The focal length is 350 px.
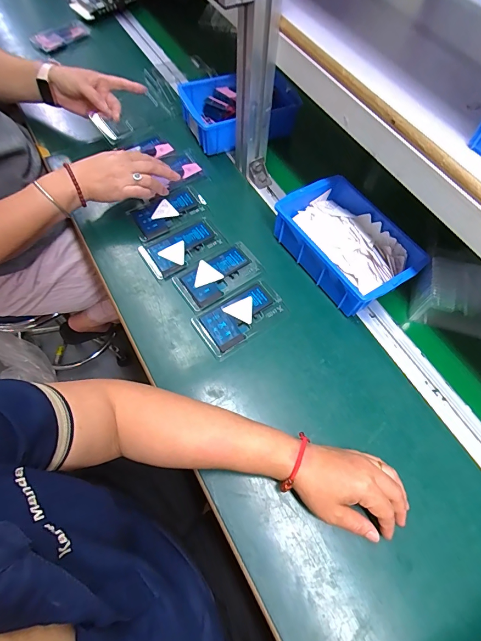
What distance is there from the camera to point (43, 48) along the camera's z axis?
77.8cm

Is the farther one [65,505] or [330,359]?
[330,359]

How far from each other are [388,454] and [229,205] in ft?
1.48

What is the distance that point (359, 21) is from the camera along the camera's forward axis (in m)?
0.53

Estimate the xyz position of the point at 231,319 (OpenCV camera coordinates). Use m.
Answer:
(-0.012, -0.001, 0.499)

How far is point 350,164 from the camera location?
0.84m

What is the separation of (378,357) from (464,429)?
135 mm

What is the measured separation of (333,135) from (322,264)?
42.9cm

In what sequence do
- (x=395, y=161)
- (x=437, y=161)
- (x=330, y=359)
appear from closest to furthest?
(x=437, y=161), (x=395, y=161), (x=330, y=359)

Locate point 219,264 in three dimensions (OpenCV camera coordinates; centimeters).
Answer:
(-3.2, -8.5, 54.0)

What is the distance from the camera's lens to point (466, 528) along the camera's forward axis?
0.40m

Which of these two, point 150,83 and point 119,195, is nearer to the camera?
point 119,195

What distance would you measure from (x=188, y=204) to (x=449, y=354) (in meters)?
0.48

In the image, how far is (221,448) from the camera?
37.6 centimetres

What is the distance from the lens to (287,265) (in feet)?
1.80

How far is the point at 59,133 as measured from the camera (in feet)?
2.34

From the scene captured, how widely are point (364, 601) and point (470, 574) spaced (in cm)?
12.0

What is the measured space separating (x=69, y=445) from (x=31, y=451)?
0.156ft

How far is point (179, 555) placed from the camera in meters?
0.40

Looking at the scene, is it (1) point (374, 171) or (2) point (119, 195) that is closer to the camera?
(2) point (119, 195)

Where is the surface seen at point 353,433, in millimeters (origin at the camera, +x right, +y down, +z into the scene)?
(138, 139, 435)

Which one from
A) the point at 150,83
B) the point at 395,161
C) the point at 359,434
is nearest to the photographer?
the point at 395,161

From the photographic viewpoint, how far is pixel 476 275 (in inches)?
18.74
